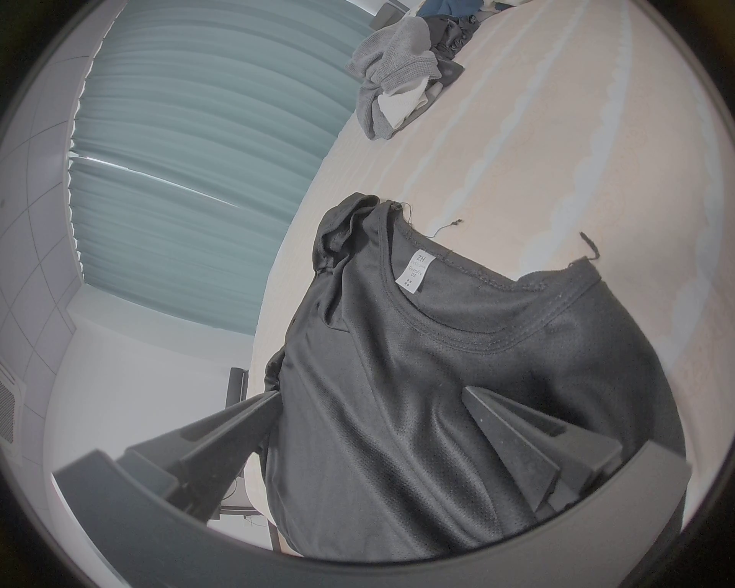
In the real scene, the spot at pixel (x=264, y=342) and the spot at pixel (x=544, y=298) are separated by 799 mm, point to point.
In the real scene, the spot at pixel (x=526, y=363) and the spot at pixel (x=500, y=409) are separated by 24 mm, point to point.
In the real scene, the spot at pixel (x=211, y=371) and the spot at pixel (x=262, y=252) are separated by 1615 mm, point to point.
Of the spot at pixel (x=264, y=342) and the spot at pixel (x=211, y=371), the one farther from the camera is the spot at pixel (x=211, y=371).
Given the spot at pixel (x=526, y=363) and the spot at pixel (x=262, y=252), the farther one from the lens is the spot at pixel (x=262, y=252).
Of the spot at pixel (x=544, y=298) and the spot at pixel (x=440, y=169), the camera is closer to the spot at pixel (x=544, y=298).
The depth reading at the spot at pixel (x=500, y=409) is 62 mm.
